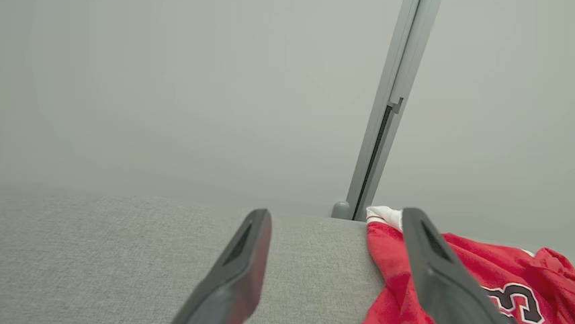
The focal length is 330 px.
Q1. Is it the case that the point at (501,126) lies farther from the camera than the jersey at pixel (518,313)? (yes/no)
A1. Yes

